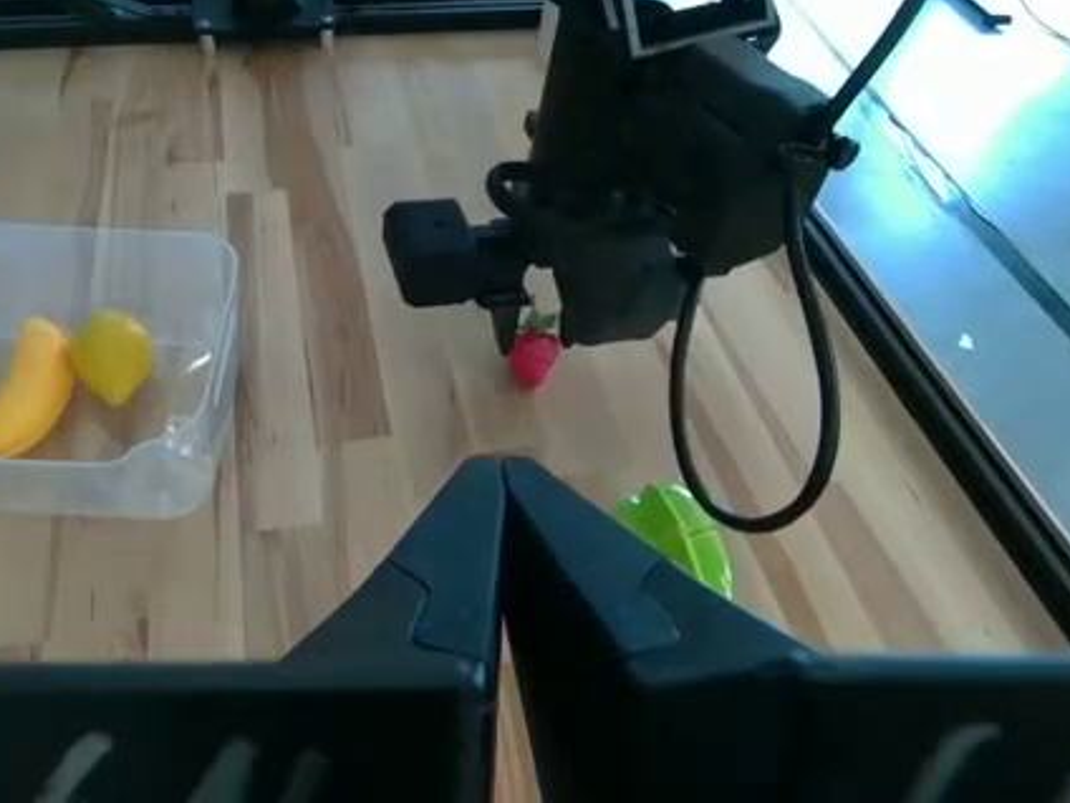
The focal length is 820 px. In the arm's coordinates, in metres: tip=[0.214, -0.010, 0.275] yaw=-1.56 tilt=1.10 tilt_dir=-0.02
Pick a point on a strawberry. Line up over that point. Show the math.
Strawberry: at (538, 359)
Where the gripper would land: below the image
Error right in the image: about 0.070 m
Error up in the image: about 0.263 m
Image right, in the arm's axes = (cos(yaw), sin(yaw)) = (cos(-1.56), sin(-1.56)) = (0.011, -1.000)
Image up, in the arm's axes = (-sin(yaw), cos(yaw)) = (1.000, 0.011)
Move = error right * image right + error up * image up = 0.070 * (0.011, -1.000) + 0.263 * (1.000, 0.011) = (0.264, -0.067) m
Target = tip + move = (0.214, -0.010) + (0.264, -0.067) = (0.478, -0.077) m
Distance to move = sqrt(0.264^2 + (-0.067)^2) = 0.272 m
Lined up before moving (within 0.02 m)? 0.272 >= 0.02, so no
